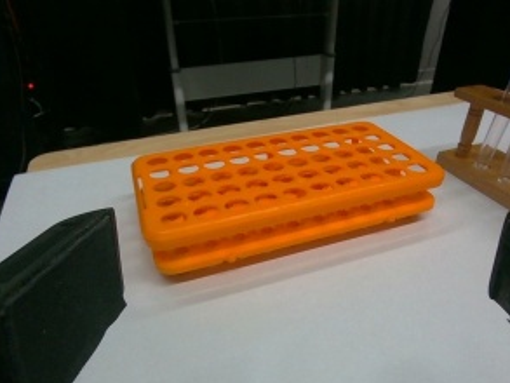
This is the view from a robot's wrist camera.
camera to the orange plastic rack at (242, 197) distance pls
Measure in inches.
11.1 inches

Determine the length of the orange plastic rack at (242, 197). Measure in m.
0.243 meters

